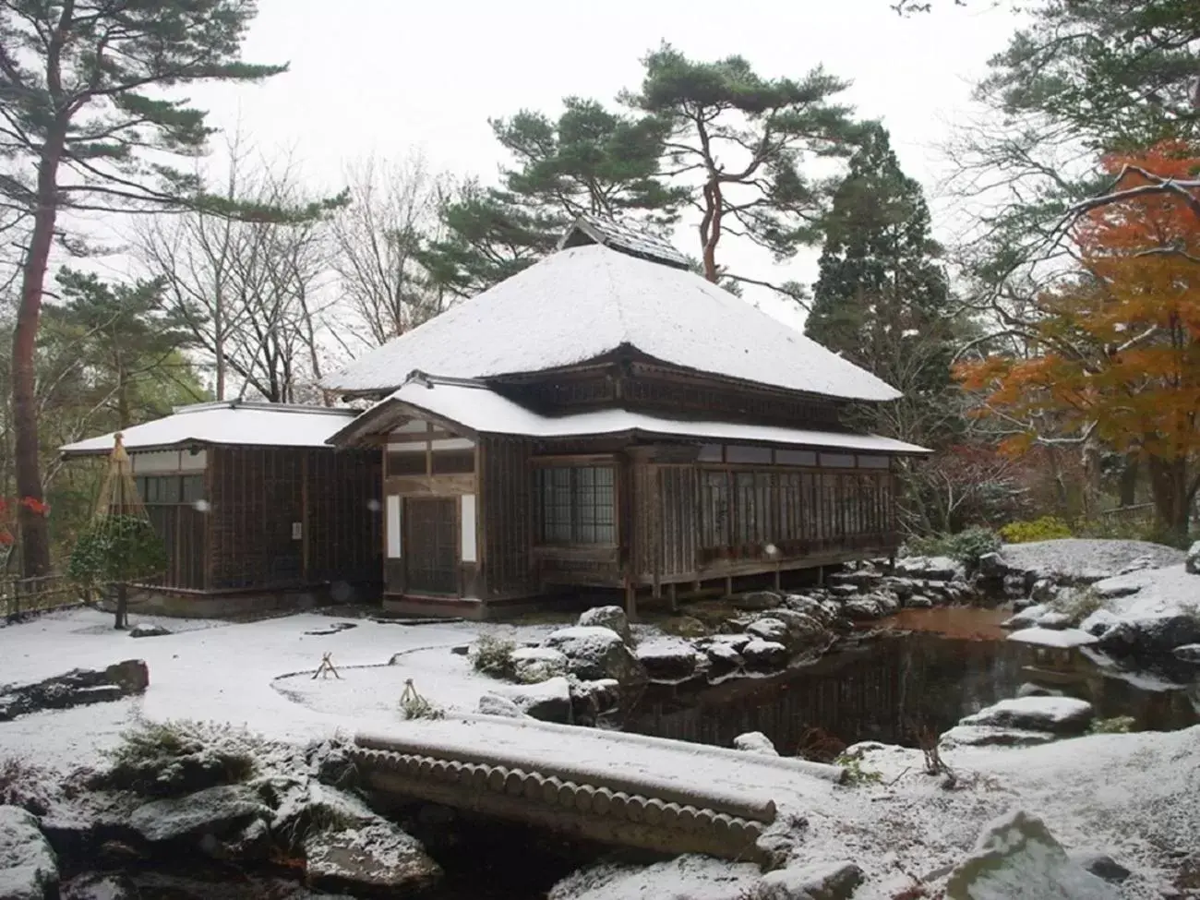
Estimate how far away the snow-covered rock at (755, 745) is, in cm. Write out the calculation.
Edges: (732, 740), (775, 748)
True size: about 37.5 cm
Size in pixels = sqrt((775 - 732)^2 + (748 - 740)^2) = 44 px
Focal length: about 920 px
Depth = focal length * true size / size in pixels = 920 * 37.5 / 44 = 784.1 cm
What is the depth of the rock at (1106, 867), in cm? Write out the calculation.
Edges: (1077, 852), (1126, 879)
True size: about 28.1 cm
Size in pixels = sqrt((1126 - 1077)^2 + (879 - 852)^2) = 56 px
Depth = focal length * true size / size in pixels = 920 * 28.1 / 56 = 461.6 cm
